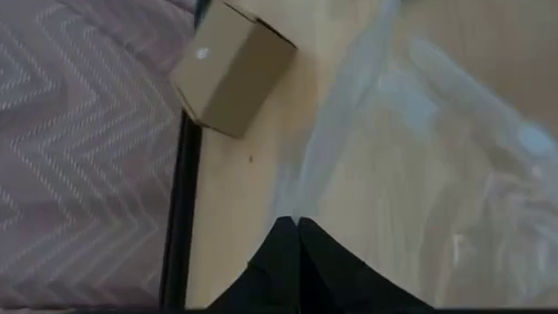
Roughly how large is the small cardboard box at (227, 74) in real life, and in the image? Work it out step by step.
Real size ≈ 10.2 cm
Edge pixels: (201, 123), (258, 19)
Size in pixels = sqrt((258 - 201)^2 + (123 - 19)^2) = 119 px
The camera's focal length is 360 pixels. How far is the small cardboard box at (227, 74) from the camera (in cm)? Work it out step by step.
Distance from the camera = focal length * real size / size in pixels = 360 * 10.2 / 119 = 30.9 cm
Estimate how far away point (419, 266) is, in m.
0.195
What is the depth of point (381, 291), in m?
0.063
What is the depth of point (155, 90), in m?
1.126
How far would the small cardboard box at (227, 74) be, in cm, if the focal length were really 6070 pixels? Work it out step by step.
Distance from the camera = focal length * real size / size in pixels = 6070 * 10.2 / 119 = 520.3 cm
